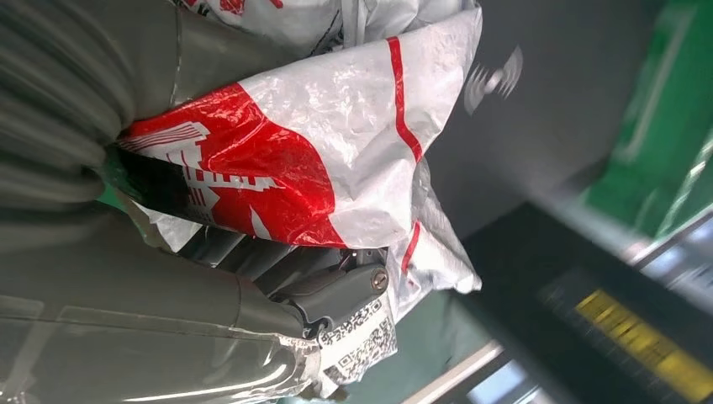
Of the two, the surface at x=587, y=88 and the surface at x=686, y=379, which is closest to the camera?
the surface at x=686, y=379
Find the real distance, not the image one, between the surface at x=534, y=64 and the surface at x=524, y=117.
5.1 centimetres
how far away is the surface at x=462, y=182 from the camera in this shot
35.6 centimetres
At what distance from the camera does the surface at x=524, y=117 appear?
35.1 centimetres
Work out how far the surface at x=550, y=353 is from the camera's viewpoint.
29.9 centimetres
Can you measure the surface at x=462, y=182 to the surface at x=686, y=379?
22.5 centimetres
